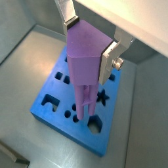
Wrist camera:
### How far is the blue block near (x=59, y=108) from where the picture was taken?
30.2 cm

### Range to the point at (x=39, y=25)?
54.9 cm

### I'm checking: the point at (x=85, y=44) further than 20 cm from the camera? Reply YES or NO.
NO

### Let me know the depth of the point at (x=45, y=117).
29.0 cm

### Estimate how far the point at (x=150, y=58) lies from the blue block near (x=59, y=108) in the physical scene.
36.6 cm

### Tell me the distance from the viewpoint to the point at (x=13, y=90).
38.0 cm

